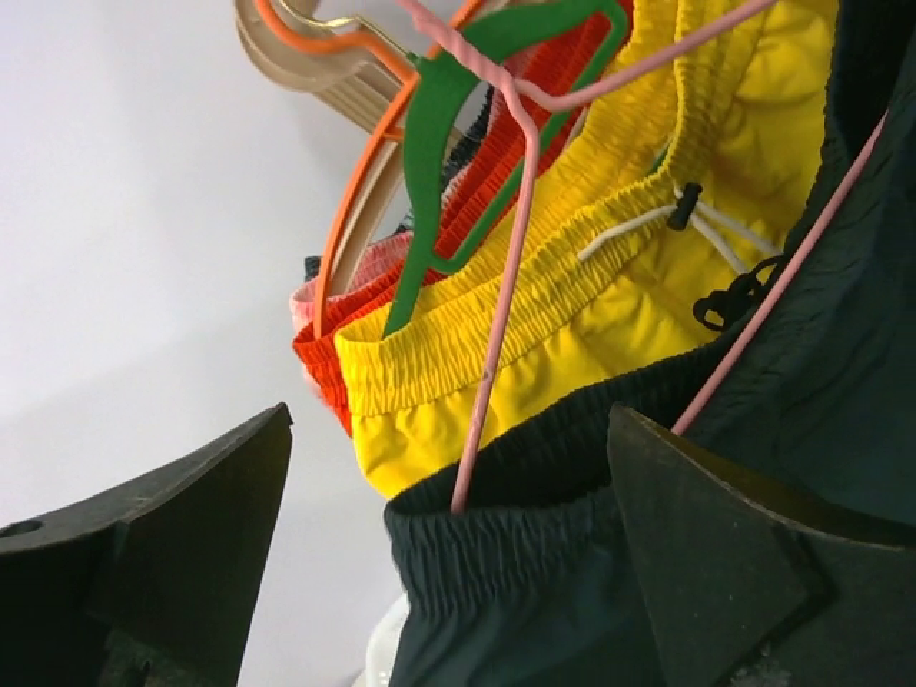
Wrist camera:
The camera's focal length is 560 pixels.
distance from camera to the ribbed waistband at pixel 631,122? Report lengths in cm. A rough figure will do.
28cm

What lateral offset separates the ribbed waistband at pixel 631,122 from the gripper's fingertips? Report lengths in cm. A rough figure will do.
9cm to the right

